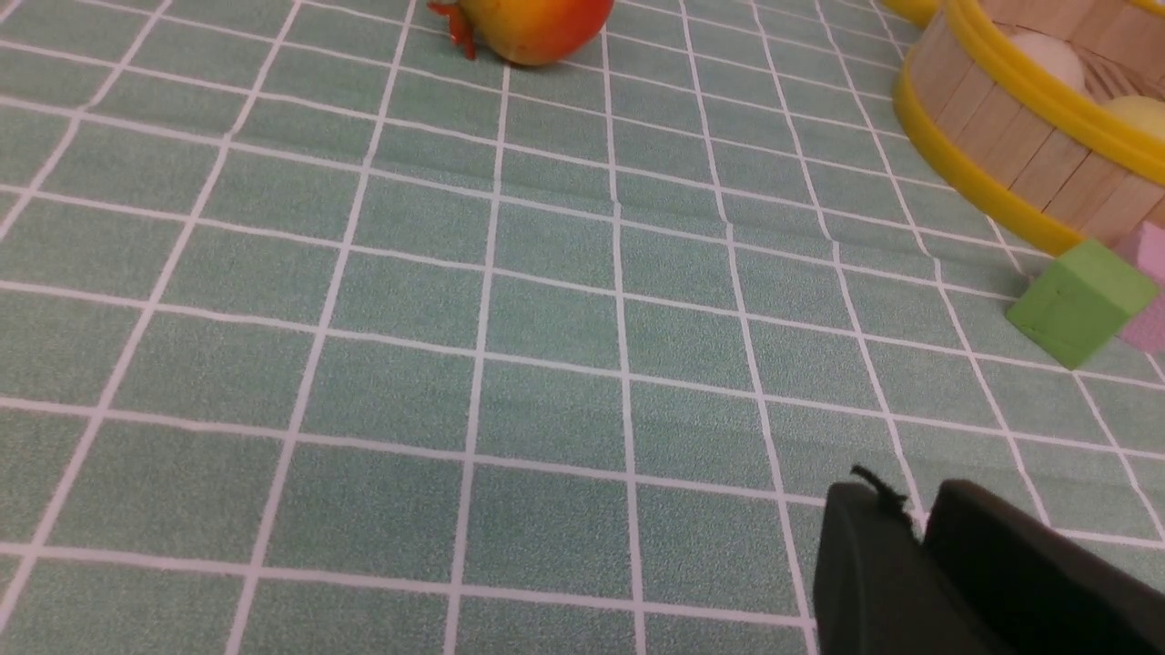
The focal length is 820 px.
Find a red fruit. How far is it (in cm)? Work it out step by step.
Pixel: (536, 28)
Opposite edges: (450, 33), (598, 33)
Size in the image = 598 − 450 = 148 px
True size ≈ 6.7 cm
Depth = focal length × true size ÷ size in the image = 820 × 6.7 ÷ 148 = 37.1 cm
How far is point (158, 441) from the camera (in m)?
0.208
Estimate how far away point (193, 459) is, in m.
0.207
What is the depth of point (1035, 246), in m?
0.395
